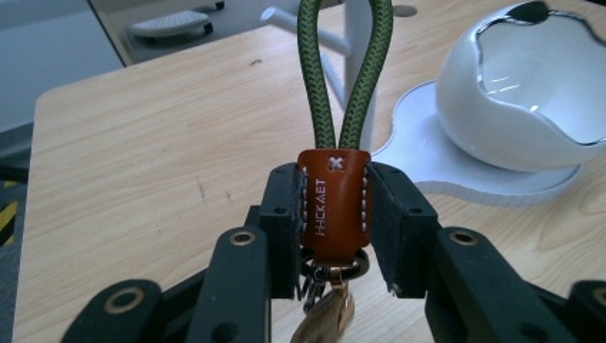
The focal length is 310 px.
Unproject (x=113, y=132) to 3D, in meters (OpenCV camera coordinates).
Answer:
(-0.215, -0.045, 0.349)

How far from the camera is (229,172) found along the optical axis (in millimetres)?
297

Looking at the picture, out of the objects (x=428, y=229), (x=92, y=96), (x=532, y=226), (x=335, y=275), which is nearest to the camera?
(x=428, y=229)

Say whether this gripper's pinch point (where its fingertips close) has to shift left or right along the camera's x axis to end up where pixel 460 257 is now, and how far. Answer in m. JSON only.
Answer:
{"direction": "right", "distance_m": 0.023}

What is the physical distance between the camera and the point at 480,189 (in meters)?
0.251

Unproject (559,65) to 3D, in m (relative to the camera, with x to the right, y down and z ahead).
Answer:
(0.219, -0.091, 0.263)

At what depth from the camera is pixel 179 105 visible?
37.5 cm

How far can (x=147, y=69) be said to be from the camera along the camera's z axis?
17.25 inches

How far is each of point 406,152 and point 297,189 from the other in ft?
0.712

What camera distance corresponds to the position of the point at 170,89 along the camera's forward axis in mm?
401

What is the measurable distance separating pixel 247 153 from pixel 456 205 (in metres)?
0.197

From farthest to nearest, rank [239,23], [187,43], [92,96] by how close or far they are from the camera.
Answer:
1. [239,23]
2. [187,43]
3. [92,96]

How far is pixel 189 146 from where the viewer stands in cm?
32.5

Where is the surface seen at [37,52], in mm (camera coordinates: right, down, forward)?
(-1013, -457, 1175)

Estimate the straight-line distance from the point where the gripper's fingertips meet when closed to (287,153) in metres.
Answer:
0.198

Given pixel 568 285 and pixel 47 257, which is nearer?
pixel 568 285

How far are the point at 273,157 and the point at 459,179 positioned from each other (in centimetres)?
16.8

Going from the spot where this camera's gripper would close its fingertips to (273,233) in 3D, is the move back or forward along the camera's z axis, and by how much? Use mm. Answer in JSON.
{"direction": "back", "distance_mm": 37}

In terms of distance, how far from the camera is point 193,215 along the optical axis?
266mm

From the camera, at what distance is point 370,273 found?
22.4 cm

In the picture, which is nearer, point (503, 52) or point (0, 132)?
point (503, 52)

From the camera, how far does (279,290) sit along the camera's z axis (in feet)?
0.261

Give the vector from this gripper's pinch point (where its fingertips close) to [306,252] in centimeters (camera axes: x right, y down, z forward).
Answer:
(-0.8, 1.9, -1.1)

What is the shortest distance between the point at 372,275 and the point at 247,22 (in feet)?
6.981

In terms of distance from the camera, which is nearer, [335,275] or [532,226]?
[335,275]

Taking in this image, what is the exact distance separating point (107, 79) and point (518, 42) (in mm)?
485
